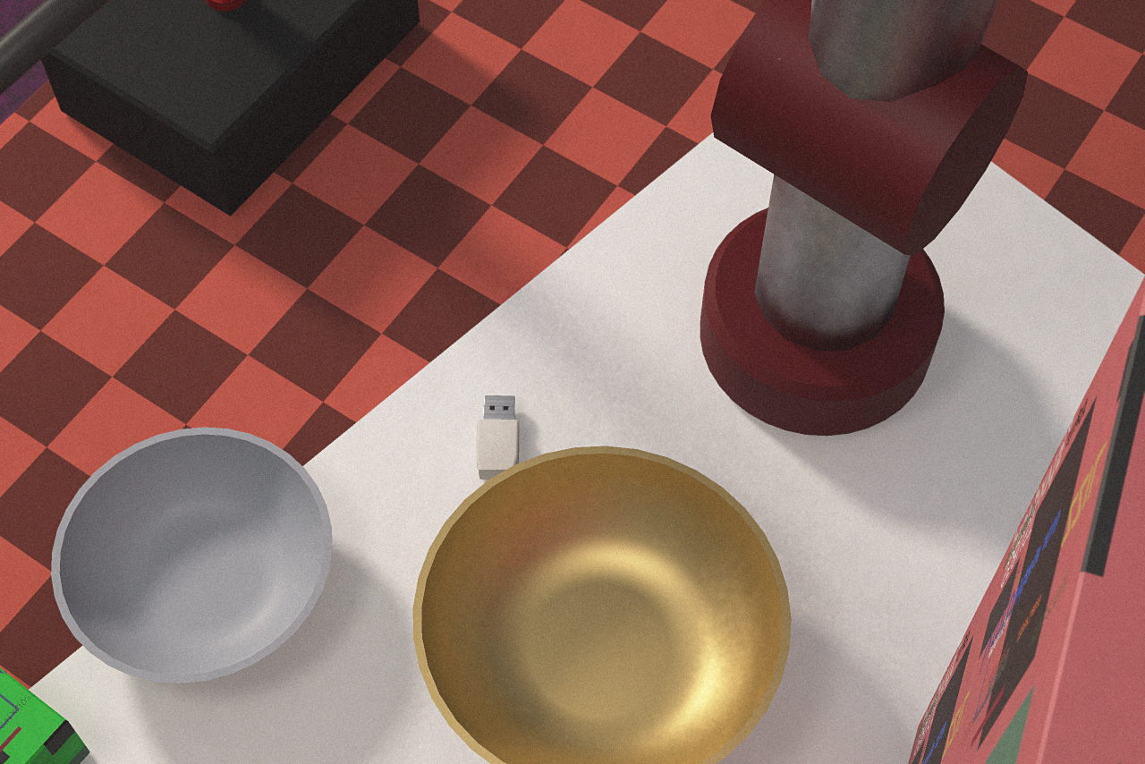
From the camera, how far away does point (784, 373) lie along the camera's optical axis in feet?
2.21

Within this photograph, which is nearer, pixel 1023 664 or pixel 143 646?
pixel 1023 664

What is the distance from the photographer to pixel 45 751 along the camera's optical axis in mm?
604

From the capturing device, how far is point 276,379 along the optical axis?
71.3cm

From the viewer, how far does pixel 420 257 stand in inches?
29.19

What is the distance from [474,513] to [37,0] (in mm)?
1515

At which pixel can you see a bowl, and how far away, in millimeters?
[191, 555], 669 millimeters

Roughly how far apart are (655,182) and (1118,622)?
441 millimetres

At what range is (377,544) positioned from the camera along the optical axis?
0.68 metres

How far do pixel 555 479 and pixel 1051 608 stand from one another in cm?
30.3

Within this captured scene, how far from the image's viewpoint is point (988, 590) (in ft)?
1.73

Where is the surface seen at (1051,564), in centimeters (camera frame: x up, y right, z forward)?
(-4.0, 10.5, 39.7)

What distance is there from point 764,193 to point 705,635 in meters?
0.20

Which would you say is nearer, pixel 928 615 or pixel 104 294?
pixel 928 615

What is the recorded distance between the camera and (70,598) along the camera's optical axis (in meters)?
0.64

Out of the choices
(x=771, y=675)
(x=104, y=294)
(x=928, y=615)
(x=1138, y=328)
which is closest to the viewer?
(x=1138, y=328)

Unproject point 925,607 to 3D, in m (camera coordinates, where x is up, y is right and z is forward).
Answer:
(-0.083, 0.129, 0.663)

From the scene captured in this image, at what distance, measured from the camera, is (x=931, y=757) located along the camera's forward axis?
21.58 inches
